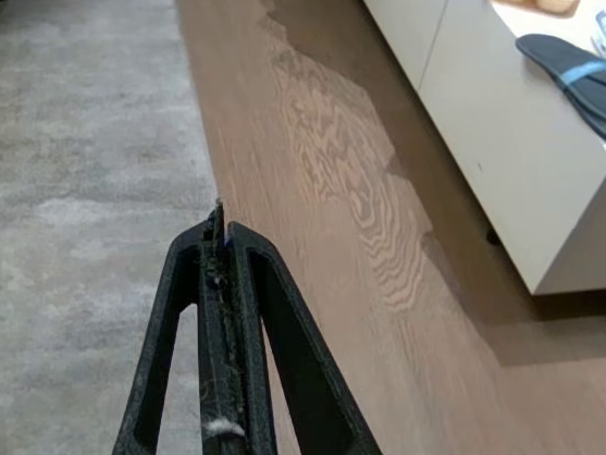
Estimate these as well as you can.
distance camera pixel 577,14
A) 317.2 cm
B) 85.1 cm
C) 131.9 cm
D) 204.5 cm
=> C
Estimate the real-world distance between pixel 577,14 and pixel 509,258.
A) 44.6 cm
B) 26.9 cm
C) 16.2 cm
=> A
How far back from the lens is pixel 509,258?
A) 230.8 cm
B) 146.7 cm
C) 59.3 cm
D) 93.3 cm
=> B
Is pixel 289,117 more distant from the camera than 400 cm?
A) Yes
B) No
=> B
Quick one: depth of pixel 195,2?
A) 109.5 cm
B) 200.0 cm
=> B
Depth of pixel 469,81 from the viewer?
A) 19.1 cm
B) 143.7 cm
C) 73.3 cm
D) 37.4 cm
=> B
